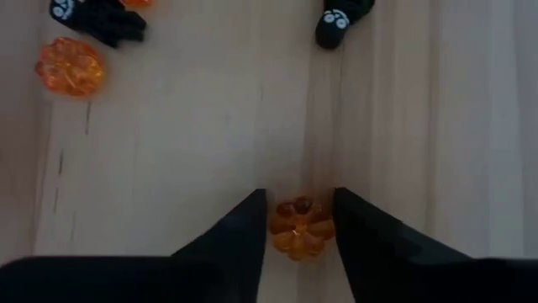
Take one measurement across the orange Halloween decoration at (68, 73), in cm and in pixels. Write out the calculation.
Real span ≈ 2.2 cm
Edge pixels: (63, 93), (79, 41)
Apparent span = √((79 − 63)² + (93 − 41)²) = 54 px
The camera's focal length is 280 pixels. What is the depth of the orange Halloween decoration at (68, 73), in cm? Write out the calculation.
Depth = focal length × real span ÷ apparent span = 280 × 2.2 ÷ 54 = 11.4 cm
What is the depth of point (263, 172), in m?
0.112
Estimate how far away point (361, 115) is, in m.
0.112
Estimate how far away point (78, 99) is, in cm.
11.5
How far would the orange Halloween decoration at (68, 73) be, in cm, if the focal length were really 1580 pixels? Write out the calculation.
Depth = focal length × real span ÷ apparent span = 1580 × 2.2 ÷ 54 = 64.4 cm
